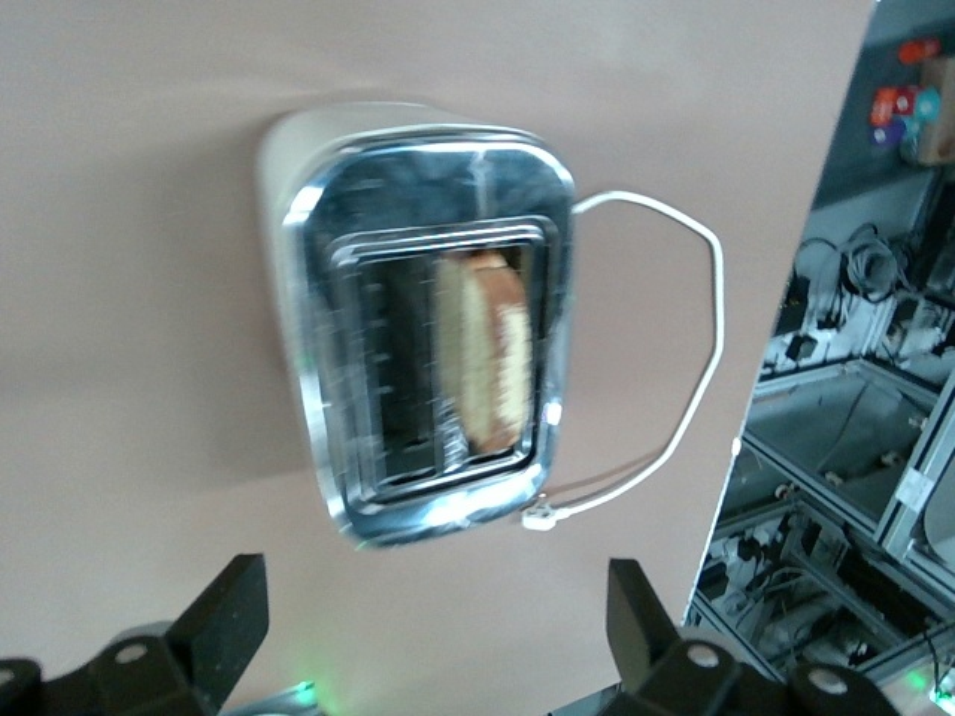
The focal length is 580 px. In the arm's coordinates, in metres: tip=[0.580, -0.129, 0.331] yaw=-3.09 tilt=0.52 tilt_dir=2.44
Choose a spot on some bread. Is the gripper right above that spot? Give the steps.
Bread: pixel (482, 299)
Spot straight below the gripper: (338, 354)
Gap right in the picture: about 0.067 m
Gap up in the picture: about 0.030 m
Picture right, in the arm's axes = (cos(yaw), sin(yaw)) = (cos(-3.09), sin(-3.09)) = (-0.999, -0.052)
Picture up, in the arm's axes = (-sin(yaw), cos(yaw)) = (0.052, -0.999)
Move = gap right * picture right + gap up * picture up = 0.067 * (-0.999, -0.052) + 0.030 * (0.052, -0.999) = (-0.065, -0.033) m
New position = tip + move = (0.580, -0.129) + (-0.065, -0.033) = (0.515, -0.162) m
Length of the move = sqrt((-0.065)^2 + (-0.033)^2) = 0.073 m
Lined up (within 0.02 m)? 0.073 >= 0.02, so no
